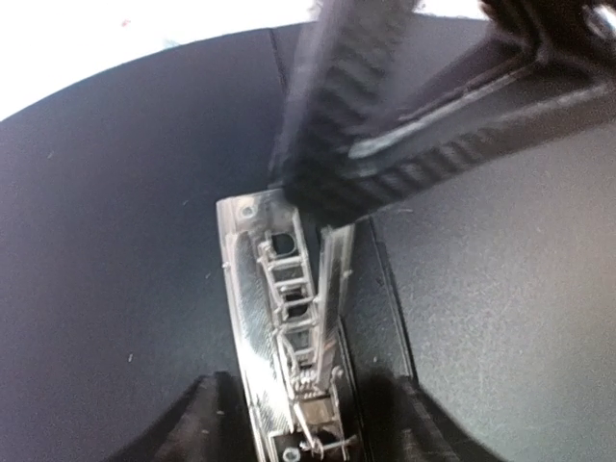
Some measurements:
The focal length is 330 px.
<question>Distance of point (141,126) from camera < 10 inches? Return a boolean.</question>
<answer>true</answer>
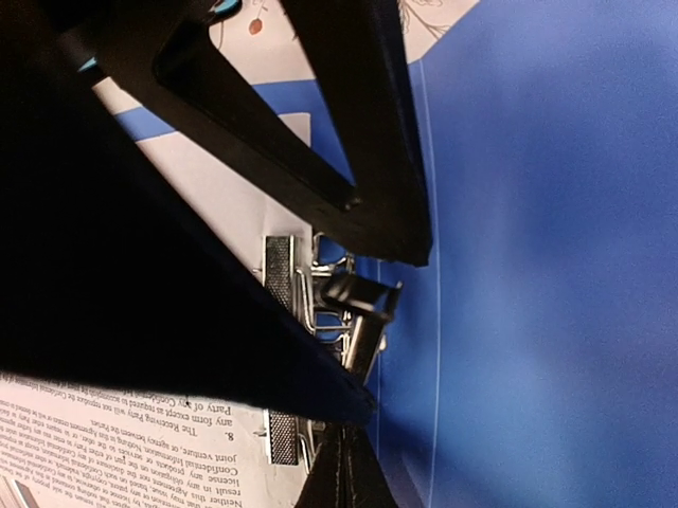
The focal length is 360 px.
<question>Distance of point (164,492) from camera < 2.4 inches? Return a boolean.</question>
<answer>false</answer>
